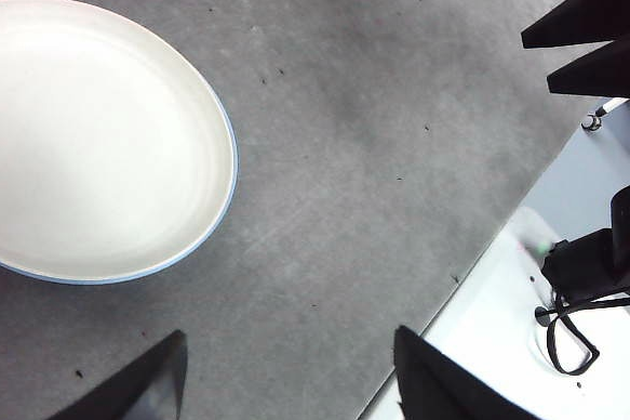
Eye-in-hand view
Along the approach direction, how far must the gripper still advance to reach the white plate at <88, 145>, in metres? Tell me briefly.
0.219 m from the fingertips.
Based on this wrist cam shot, is the white plate at <88, 145> left of where the TCP is now?
yes
